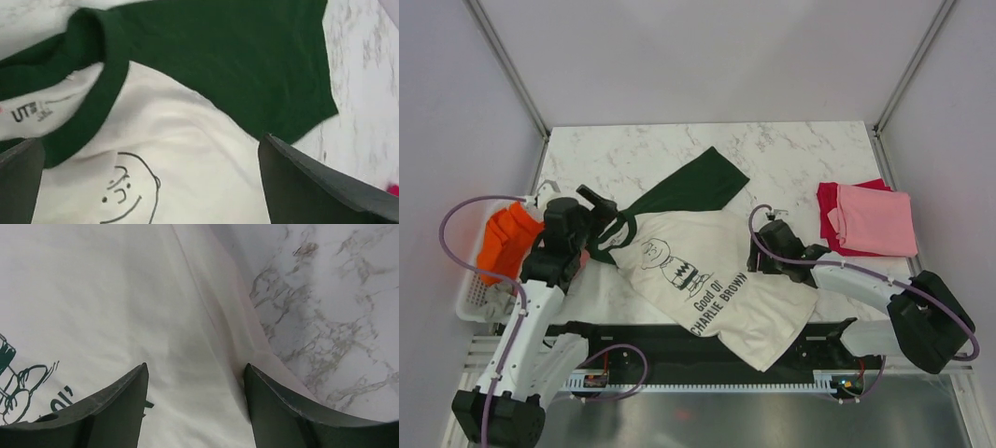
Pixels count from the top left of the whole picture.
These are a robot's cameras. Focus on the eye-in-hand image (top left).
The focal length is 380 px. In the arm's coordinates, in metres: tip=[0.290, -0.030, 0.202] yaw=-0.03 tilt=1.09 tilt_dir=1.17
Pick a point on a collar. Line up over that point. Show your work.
Collar: pixel (81, 41)
Spot straight below the gripper: (17, 142)
Gap right in the picture ≈ 0.046 m
Gap up in the picture ≈ 0.086 m
Picture right, in the arm's axes = (cos(yaw), sin(yaw)) = (cos(-0.03), sin(-0.03)) = (1.000, -0.030)
Picture up, in the arm's axes = (-sin(yaw), cos(yaw)) = (0.030, 1.000)
Move = gap right · picture right + gap up · picture up = 0.046 · (1.000, -0.030) + 0.086 · (0.030, 1.000) = (0.049, 0.085) m
Target = tip + move = (0.290, -0.030) + (0.049, 0.085) = (0.339, 0.055) m
Length of the move = √(0.049² + 0.085²) = 0.098 m
Lined up before moving (within 0.02 m)? 0.098 ≥ 0.02, so no
